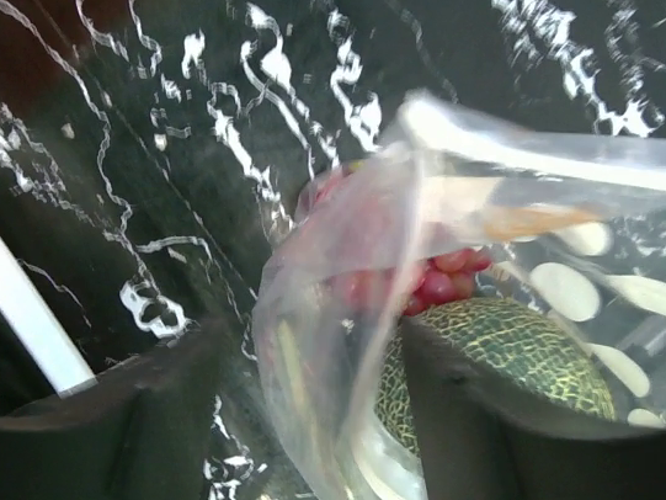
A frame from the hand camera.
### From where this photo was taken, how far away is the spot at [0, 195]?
I'd estimate 0.254 meters.

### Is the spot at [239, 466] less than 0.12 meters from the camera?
No

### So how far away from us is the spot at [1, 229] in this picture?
The depth is 0.256 meters.

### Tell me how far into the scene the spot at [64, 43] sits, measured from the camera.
It's about 0.256 meters away.

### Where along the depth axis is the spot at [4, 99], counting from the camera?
Approximately 0.252 meters.

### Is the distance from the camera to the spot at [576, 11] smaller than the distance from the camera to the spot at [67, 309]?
No

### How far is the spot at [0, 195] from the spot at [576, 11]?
It's about 0.367 meters.

